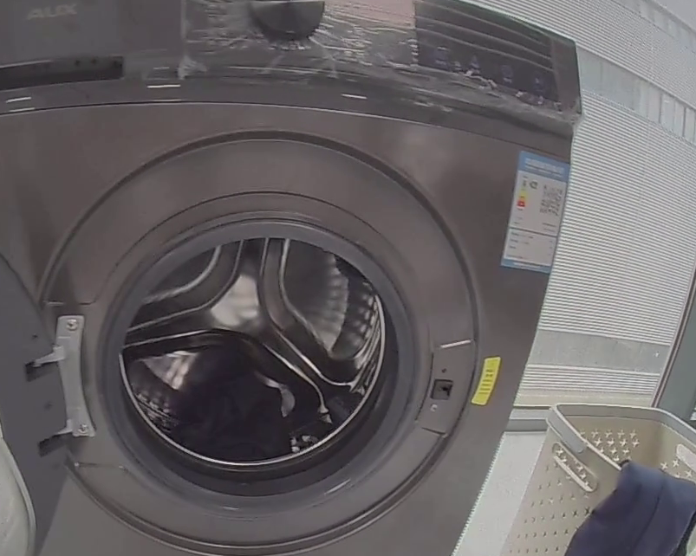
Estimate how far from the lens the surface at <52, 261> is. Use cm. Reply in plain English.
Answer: The surface at <52, 261> sits 34.1 cm from the camera.
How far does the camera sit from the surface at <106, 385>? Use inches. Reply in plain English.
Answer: The distance between the lens and the surface at <106, 385> is 14.9 in.
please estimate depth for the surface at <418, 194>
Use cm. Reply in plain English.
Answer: In this image, the depth of the surface at <418, 194> is roughly 43.2 cm.
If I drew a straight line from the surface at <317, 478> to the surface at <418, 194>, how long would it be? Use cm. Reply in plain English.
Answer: distance from the surface at <317, 478> to the surface at <418, 194> is roughly 31.1 cm
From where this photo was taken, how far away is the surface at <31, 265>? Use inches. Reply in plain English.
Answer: Looking through the camera, the surface at <31, 265> is about 13.2 in away.
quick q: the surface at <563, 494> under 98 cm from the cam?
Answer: yes
